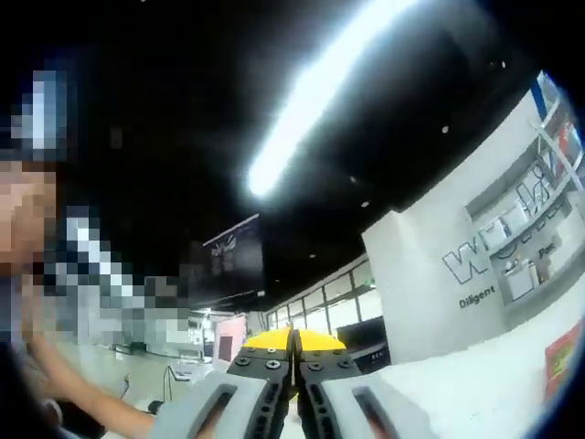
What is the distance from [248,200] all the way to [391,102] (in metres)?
2.065

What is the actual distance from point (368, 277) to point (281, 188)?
2.463 m

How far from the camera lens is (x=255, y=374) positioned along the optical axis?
62mm

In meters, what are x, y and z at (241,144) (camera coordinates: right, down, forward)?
(-0.547, -0.951, 1.767)

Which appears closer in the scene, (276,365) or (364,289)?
(276,365)

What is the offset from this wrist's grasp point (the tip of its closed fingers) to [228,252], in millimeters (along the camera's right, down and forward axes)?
(-308, 17, 691)

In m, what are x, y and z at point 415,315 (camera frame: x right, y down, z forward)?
(1.518, 1.001, 1.943)

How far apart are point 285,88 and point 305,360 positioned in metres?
1.860

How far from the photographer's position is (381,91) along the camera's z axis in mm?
1362

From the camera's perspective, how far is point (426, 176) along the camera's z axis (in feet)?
7.275

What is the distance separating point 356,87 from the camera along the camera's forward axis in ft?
4.481

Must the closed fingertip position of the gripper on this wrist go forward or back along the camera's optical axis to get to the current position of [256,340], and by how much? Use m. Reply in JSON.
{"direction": "back", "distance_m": 0.036}

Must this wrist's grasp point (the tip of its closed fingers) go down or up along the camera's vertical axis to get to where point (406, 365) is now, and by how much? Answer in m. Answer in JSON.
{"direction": "down", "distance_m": 0.575}

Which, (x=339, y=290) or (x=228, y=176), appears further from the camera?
(x=339, y=290)

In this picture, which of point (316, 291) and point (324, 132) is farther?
point (316, 291)

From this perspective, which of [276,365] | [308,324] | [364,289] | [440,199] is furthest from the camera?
[308,324]

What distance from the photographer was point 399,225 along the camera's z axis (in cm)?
247.3

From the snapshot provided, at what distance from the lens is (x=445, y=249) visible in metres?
1.881

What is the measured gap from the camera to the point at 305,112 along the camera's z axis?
4.396 ft

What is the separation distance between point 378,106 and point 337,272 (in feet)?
11.454

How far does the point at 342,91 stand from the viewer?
141.0 cm

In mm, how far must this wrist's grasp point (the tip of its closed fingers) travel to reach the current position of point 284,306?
5784

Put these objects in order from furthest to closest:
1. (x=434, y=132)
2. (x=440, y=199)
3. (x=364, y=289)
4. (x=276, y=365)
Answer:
1. (x=364, y=289)
2. (x=440, y=199)
3. (x=434, y=132)
4. (x=276, y=365)

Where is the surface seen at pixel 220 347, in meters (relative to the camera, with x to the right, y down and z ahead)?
(-0.338, 0.502, 0.728)

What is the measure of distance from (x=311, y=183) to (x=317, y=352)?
2.372m

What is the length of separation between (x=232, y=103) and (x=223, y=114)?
144 millimetres

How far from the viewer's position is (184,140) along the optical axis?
1.593 meters
